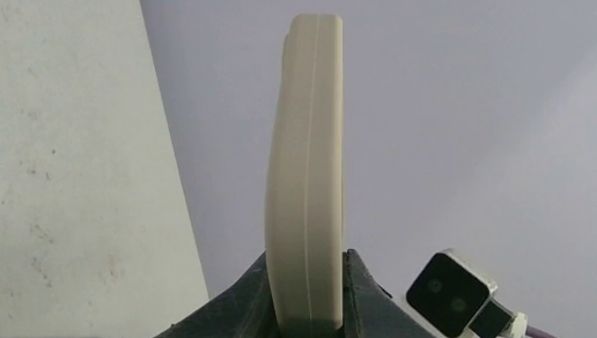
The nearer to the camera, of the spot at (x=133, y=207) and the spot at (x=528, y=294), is the spot at (x=133, y=207).
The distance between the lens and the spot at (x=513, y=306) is 30in.
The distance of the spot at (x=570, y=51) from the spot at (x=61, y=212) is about 30in.
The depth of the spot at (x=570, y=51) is 31in.
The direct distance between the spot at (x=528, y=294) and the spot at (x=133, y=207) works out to 23in.
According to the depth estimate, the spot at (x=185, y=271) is 27in from the camera.
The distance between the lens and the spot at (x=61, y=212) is 18in.
